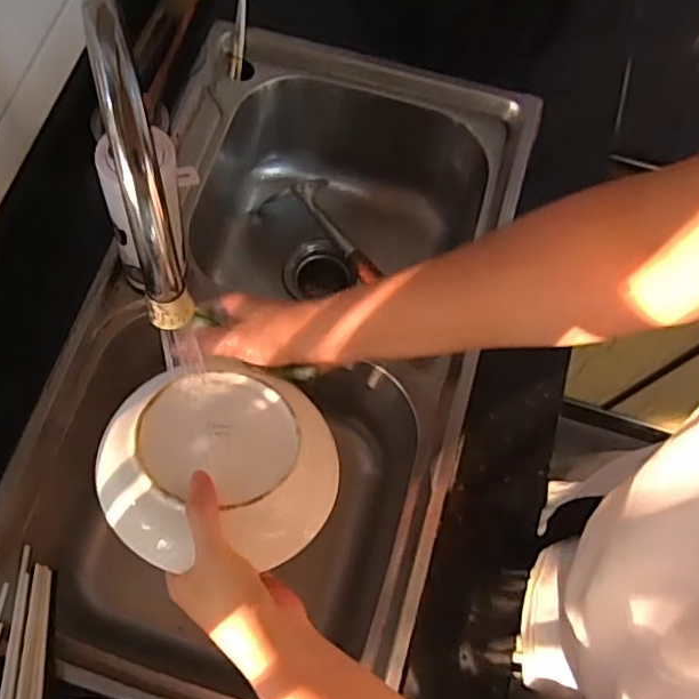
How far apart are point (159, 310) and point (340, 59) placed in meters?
0.553

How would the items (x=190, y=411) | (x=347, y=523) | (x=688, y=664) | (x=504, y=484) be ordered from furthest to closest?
(x=347, y=523)
(x=504, y=484)
(x=190, y=411)
(x=688, y=664)

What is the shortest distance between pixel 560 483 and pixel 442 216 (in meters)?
0.396

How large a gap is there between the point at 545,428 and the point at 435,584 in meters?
0.186

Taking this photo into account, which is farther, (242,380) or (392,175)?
(392,175)

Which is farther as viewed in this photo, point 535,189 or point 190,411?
point 535,189

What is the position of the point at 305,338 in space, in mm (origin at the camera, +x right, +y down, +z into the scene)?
(-34, -7, 477)

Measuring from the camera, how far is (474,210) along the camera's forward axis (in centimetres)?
85.4

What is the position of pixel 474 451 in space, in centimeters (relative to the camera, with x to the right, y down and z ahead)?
(11.6, 10.0, 63.8)

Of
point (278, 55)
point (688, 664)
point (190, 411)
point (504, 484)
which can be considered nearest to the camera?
point (688, 664)

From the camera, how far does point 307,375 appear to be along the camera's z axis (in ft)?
1.617

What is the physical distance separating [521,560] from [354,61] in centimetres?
59.0

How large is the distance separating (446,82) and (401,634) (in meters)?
0.610

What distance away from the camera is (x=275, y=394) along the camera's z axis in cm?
47.3

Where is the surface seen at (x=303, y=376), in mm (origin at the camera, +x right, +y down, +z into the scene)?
(-37, 21, 495)

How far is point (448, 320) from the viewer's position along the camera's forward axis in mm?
465

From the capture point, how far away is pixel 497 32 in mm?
1218

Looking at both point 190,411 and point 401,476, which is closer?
point 190,411

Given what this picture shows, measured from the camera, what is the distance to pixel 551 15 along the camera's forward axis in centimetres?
120.3

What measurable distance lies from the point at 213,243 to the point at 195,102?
199 mm

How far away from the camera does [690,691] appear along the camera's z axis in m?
0.273

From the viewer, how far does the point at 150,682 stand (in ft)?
1.683

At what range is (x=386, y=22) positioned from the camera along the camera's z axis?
119.5 centimetres
